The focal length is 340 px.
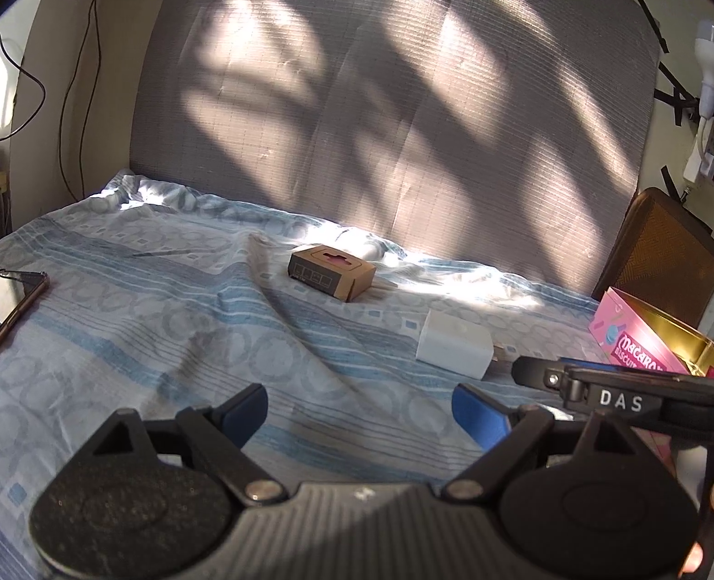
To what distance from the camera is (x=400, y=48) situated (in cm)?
35.0

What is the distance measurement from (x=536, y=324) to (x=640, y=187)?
314mm

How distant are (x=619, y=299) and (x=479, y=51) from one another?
36.9 centimetres

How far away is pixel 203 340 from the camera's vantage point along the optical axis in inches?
7.83

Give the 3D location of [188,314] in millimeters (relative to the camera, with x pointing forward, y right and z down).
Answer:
(212, -115, 16)

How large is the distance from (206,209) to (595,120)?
0.569 metres

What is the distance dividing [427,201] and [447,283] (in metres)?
0.114

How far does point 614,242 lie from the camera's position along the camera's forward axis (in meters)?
0.421

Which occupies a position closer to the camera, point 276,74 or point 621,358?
point 621,358

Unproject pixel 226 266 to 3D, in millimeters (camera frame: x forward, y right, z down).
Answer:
(285, -114, -21)

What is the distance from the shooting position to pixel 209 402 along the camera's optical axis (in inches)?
6.31

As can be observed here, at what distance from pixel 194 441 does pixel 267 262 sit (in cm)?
26.5

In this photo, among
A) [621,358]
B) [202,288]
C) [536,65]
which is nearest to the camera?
[202,288]

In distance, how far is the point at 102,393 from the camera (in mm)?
134

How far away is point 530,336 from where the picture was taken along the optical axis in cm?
33.6

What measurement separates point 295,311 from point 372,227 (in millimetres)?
239

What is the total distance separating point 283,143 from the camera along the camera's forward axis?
418 mm

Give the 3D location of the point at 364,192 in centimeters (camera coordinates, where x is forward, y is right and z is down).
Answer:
(44.3, 1.0, -12.9)

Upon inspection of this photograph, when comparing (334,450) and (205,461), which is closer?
(205,461)

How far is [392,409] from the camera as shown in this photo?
0.638ft

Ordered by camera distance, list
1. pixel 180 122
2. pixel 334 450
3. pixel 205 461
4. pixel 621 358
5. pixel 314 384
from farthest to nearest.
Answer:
pixel 180 122 > pixel 621 358 > pixel 314 384 > pixel 334 450 > pixel 205 461

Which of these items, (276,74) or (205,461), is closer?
(205,461)

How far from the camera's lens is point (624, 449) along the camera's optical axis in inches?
2.36
